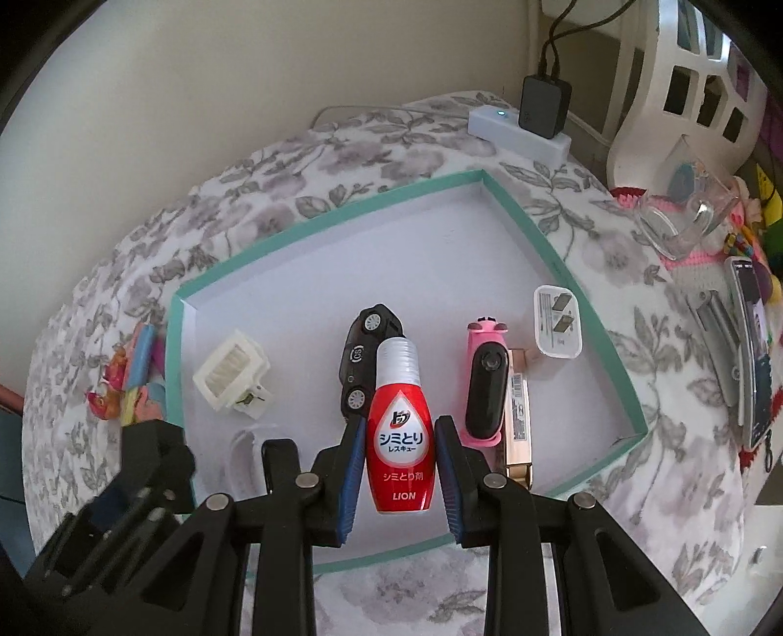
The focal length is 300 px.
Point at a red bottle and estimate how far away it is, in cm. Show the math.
Pixel: (401, 440)
Opposite edges: (368, 425), (431, 425)
Size in the image = 431 - 368 = 63 px
True size ≈ 2.5 cm
Distance = focal length * true size / size in the image = 300 * 2.5 / 63 = 11.9 cm
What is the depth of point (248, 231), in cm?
26.5
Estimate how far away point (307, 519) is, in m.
0.067
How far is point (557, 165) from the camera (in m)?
0.247
